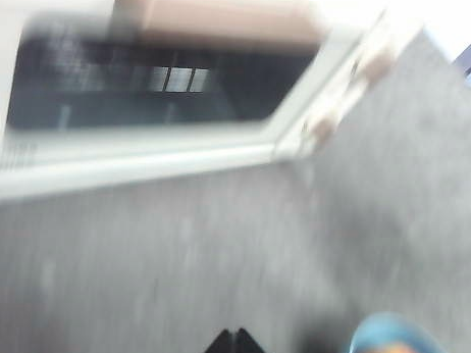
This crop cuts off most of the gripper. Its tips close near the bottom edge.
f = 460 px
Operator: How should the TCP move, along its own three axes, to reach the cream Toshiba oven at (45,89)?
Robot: It needs 111 mm to the left, 53 mm up and 175 mm forward.
